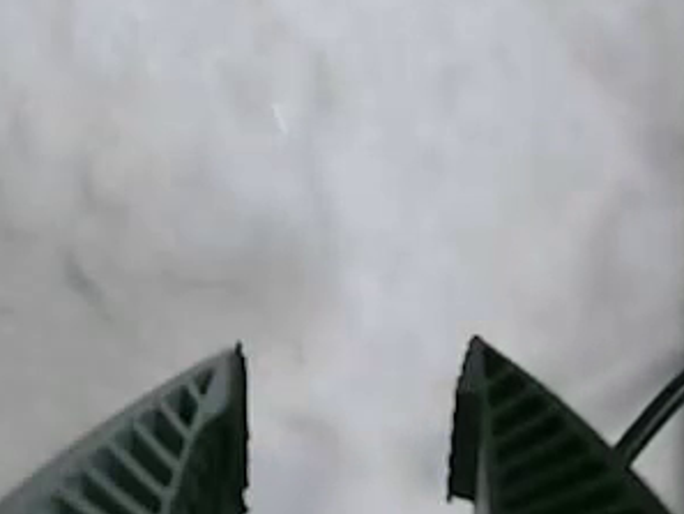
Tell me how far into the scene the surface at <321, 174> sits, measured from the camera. about 15.4 centimeters
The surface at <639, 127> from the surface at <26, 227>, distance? about 9.2 centimeters
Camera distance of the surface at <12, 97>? about 15.4 centimeters
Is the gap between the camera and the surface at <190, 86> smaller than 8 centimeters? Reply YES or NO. NO
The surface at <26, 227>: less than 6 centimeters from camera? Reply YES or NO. NO
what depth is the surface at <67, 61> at about 15.3 centimeters
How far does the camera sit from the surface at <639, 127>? about 15.1 centimeters
